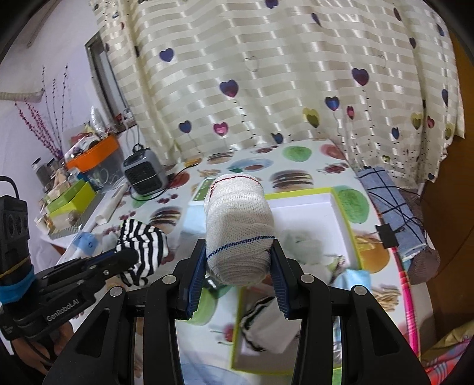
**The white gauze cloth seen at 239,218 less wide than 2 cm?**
No

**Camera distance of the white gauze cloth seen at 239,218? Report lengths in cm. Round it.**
11 cm

